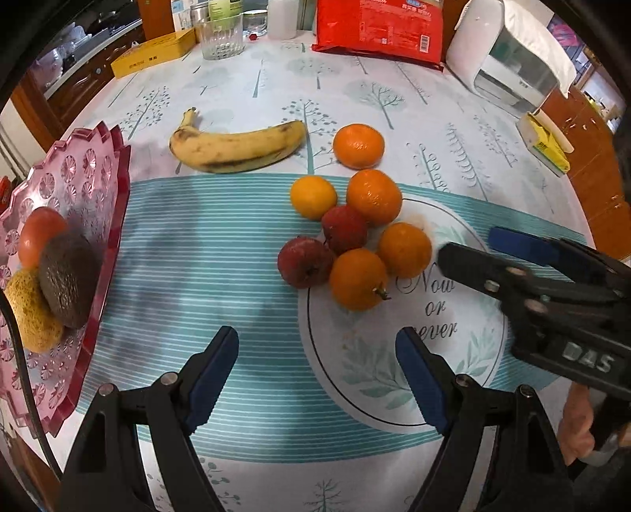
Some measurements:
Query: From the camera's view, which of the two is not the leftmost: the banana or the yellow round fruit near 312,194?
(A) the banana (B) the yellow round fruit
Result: B
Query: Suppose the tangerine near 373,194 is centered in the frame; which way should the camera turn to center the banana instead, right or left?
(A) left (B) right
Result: A
